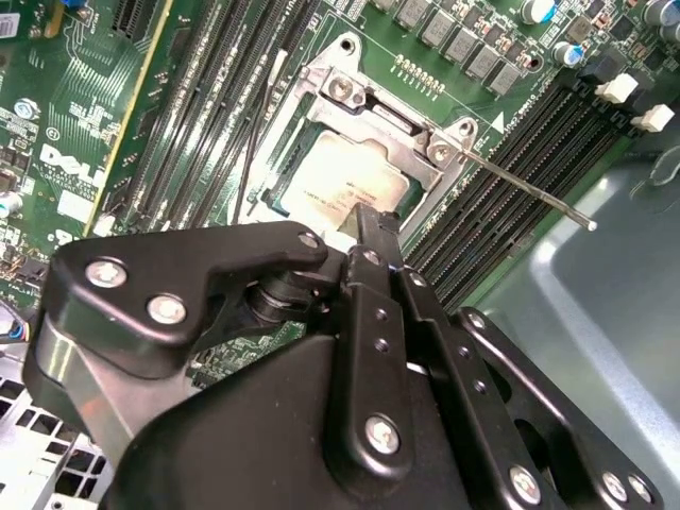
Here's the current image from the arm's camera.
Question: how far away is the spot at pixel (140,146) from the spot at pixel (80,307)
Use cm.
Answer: 11.1 cm.

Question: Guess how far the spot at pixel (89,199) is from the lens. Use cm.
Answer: 17.9 cm.

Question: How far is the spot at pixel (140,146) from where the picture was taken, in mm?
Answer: 156 mm.

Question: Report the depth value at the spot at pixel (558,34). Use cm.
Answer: 14.9 cm.

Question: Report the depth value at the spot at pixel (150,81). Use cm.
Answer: 13.0 cm.

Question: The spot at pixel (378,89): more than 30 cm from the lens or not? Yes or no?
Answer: No.

